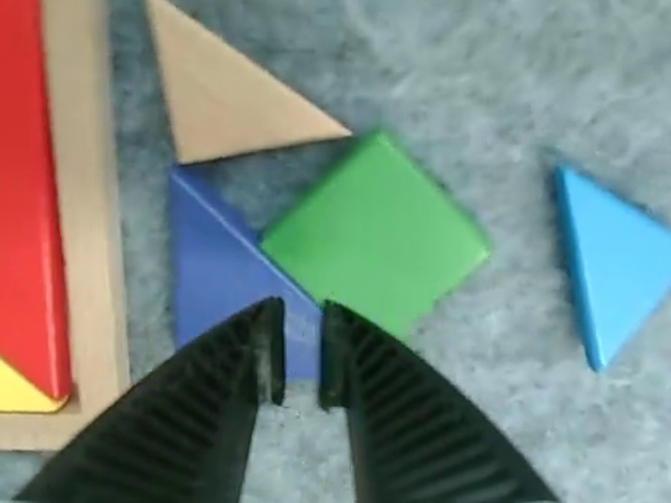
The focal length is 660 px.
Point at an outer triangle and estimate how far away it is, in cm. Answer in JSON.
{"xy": [230, 107], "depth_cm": 12.8}
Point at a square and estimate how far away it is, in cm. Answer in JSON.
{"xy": [376, 240], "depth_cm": 13.5}
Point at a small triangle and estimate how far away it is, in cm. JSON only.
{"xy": [626, 258], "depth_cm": 13.8}
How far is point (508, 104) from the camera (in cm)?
13.7
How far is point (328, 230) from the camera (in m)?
0.135
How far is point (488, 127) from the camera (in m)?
0.139
